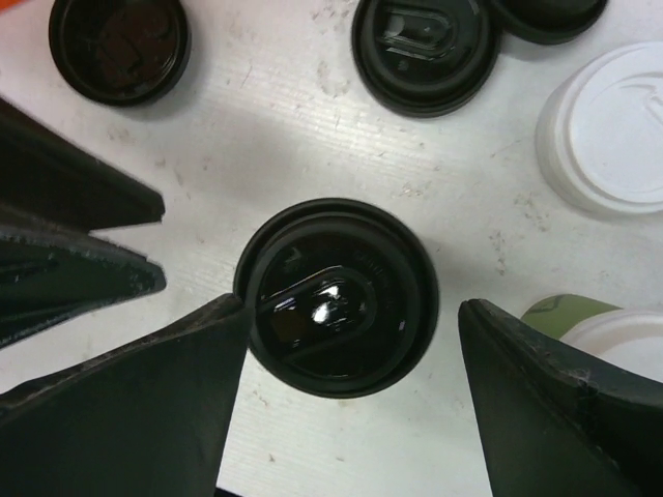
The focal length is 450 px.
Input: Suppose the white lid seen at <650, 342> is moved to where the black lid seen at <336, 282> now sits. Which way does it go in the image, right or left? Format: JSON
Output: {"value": "left"}
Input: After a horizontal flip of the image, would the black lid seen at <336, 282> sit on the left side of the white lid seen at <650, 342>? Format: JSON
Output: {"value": "no"}
